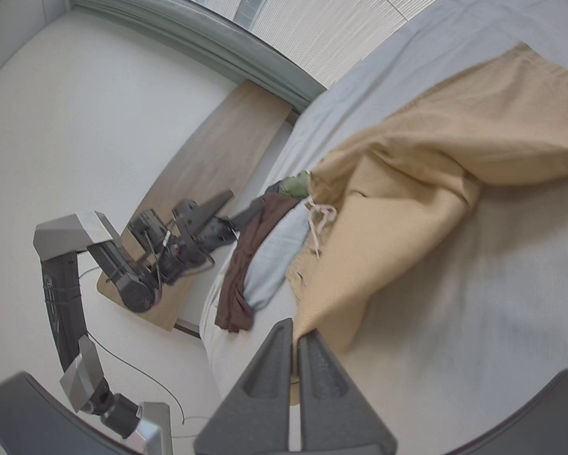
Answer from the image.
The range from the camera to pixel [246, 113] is 1.101 meters.
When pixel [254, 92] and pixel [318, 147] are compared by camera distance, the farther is pixel [254, 92].
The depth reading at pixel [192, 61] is 1.061 meters.
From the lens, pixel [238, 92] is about 1.104 meters away.
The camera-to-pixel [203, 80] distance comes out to 1.088 meters.
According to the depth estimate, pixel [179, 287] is 0.806 meters from the camera.
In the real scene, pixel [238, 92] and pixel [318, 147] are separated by 0.917 meters, point to point.
